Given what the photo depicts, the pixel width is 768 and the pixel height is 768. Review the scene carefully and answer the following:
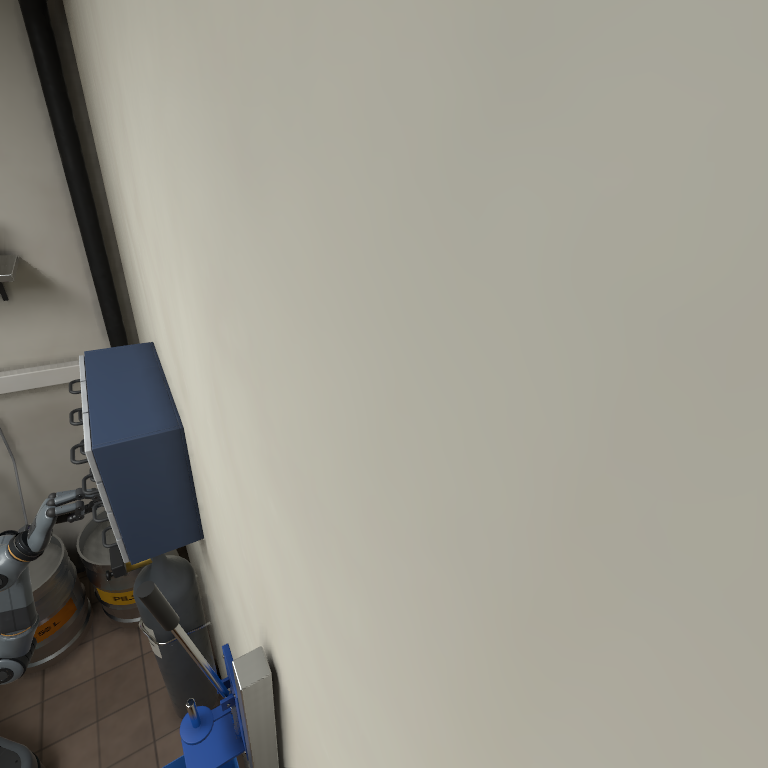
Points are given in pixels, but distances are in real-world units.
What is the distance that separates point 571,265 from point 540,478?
3.7cm

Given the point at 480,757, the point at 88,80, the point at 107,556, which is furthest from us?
the point at 107,556

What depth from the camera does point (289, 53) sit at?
124 millimetres

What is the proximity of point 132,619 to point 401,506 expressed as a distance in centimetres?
269.1

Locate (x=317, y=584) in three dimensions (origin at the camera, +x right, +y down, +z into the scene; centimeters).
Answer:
(-3.4, 10.4, 21.9)

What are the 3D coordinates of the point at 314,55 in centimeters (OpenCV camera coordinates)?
(-1.8, -8.7, 11.2)

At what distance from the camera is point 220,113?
19.2cm

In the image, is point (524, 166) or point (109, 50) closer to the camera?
point (524, 166)

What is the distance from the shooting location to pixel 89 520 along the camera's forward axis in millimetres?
2108

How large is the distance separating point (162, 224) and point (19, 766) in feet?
7.179

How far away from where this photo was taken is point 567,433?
69 millimetres

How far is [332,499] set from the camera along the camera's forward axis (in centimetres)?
17.2

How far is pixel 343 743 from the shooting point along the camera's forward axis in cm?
24.2

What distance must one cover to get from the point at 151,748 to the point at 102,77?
7.850ft

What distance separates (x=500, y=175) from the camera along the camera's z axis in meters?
0.070

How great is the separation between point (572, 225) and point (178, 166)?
0.324 metres

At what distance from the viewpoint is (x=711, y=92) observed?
1.77 inches

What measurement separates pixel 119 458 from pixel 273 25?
770mm

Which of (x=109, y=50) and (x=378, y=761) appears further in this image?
(x=109, y=50)

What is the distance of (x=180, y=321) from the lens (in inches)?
18.90

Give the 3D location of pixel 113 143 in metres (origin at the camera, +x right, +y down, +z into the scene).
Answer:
(-0.498, -0.443, 0.779)

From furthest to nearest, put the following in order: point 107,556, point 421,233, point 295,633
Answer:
point 107,556 → point 295,633 → point 421,233

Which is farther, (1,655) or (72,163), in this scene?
(72,163)
